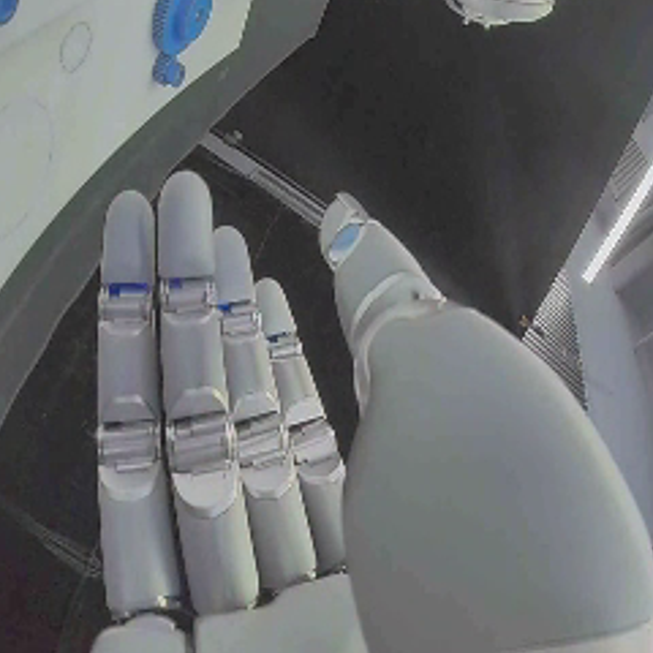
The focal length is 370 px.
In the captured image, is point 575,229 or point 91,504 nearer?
point 91,504

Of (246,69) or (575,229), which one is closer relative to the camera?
(246,69)

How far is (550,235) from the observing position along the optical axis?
105.7 centimetres

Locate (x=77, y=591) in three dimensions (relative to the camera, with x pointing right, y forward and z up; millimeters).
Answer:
(-573, 645, -453)

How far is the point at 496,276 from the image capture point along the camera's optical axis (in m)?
1.17

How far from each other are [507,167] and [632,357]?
79.89 inches

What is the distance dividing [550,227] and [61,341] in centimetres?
143.3

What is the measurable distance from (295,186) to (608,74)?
974mm

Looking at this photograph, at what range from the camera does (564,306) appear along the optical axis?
69.31 inches

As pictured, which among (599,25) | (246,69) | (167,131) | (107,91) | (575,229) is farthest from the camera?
(575,229)

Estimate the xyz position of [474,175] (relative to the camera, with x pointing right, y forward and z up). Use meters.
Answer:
(0.433, 1.007, 0.368)

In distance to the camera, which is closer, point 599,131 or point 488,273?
point 599,131

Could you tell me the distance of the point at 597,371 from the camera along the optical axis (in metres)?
1.68

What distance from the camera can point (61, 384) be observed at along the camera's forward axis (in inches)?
30.01

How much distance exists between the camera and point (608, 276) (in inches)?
91.87

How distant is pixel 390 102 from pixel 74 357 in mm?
966

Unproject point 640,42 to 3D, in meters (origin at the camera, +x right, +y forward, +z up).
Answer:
(0.874, 0.695, 0.694)

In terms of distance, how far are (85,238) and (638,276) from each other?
11.019ft

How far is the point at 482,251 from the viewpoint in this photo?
113.4 cm

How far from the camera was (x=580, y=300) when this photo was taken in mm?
1901

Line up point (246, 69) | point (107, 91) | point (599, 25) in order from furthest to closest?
1. point (599, 25)
2. point (246, 69)
3. point (107, 91)

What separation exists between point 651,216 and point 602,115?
7.187ft

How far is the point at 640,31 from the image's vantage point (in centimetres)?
68.2
